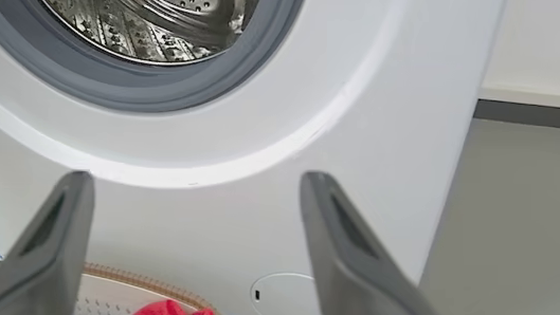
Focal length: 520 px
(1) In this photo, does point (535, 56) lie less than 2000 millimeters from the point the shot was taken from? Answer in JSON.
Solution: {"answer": true}
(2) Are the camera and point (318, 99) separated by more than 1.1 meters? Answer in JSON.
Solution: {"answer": false}
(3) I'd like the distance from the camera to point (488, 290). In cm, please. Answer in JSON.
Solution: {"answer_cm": 75.8}
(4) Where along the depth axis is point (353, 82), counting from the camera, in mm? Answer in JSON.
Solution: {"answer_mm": 437}
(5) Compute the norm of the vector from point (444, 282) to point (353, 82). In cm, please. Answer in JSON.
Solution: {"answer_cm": 43.3}
